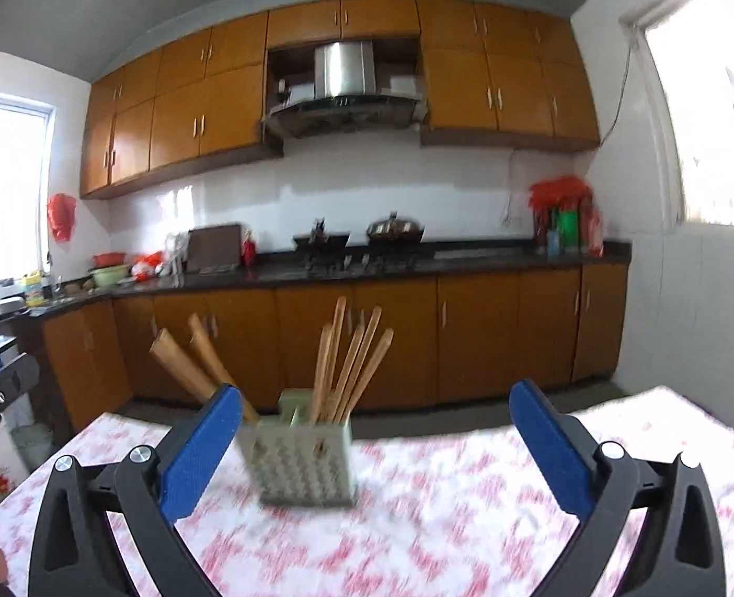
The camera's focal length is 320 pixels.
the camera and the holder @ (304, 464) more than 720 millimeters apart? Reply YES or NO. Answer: NO
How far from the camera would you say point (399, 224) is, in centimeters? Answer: 155.5
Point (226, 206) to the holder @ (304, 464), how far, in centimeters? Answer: 197.8
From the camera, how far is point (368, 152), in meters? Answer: 1.823
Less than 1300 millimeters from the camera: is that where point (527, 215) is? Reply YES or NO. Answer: NO
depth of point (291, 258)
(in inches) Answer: 76.3
